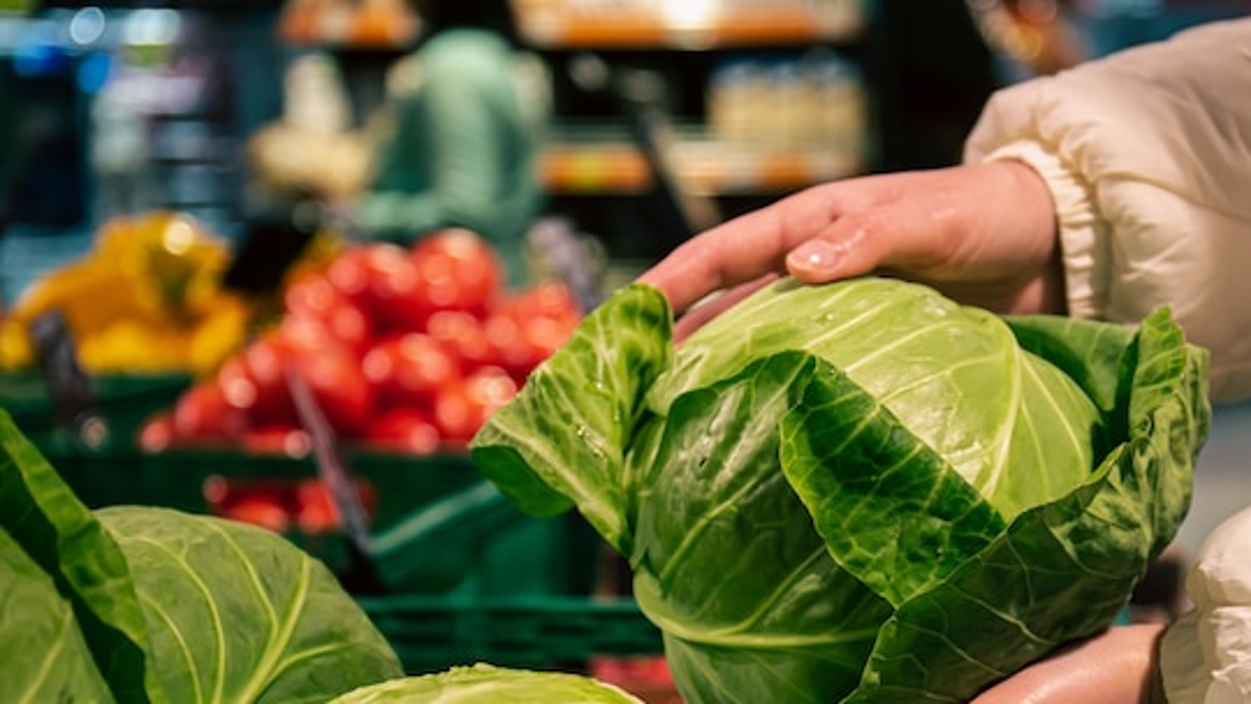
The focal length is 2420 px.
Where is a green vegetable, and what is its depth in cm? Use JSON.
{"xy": [862, 494], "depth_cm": 89.7}
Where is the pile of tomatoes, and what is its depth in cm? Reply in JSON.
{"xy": [381, 350], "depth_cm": 162.0}
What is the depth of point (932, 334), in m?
0.943
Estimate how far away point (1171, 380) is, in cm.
92.7
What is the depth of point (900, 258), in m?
0.998
